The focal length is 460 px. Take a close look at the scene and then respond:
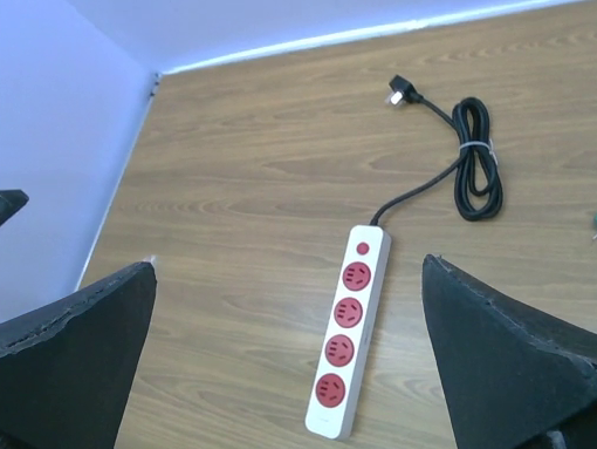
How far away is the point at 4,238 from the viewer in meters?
0.820

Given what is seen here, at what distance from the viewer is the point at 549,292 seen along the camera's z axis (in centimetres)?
48.0

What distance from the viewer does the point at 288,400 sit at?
0.581 meters

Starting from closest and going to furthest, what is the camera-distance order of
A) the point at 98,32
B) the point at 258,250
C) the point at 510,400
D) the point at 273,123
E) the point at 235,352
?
the point at 510,400, the point at 235,352, the point at 258,250, the point at 273,123, the point at 98,32

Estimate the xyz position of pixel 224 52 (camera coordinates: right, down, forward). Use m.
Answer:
(-0.148, -0.342, 0.908)

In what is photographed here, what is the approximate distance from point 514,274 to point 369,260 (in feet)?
0.532

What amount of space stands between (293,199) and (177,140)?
0.326m

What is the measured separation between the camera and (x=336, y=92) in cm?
73.1

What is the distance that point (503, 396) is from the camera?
0.089 metres

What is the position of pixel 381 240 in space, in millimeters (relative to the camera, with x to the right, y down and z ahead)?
(101, 20, 565)

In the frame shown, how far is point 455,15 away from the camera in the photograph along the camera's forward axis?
26.23 inches

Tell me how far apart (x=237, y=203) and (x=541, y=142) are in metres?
0.445

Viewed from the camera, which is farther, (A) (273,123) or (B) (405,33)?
(A) (273,123)

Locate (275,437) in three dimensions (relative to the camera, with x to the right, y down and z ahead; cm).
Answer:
(-2.8, 26.0, 57.1)

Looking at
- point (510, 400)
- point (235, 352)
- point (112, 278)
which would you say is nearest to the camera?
point (510, 400)

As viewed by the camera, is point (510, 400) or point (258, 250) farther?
point (258, 250)

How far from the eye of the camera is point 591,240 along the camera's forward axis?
0.477m

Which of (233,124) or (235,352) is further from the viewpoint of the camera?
(233,124)

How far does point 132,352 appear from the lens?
0.433 ft

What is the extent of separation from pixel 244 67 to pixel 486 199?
0.535 meters

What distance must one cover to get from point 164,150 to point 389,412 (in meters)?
0.633

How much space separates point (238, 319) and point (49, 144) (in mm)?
526

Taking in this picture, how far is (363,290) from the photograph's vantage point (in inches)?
21.77
